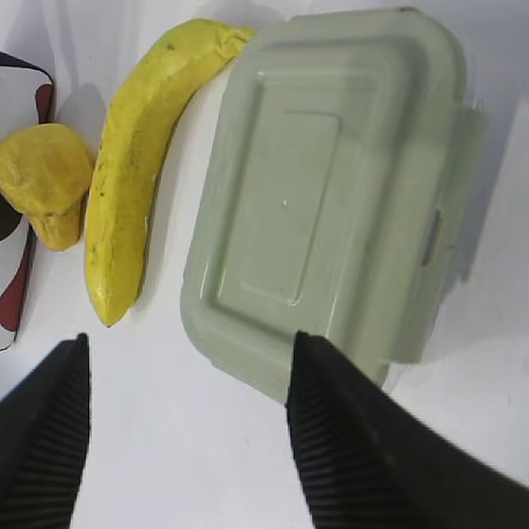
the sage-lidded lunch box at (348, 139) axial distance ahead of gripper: 9.5 centimeters
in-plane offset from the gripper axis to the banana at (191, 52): Right by 0.7 centimeters, up by 4.6 centimeters
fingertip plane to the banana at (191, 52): 23.1 centimeters
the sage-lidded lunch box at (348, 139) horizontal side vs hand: Right
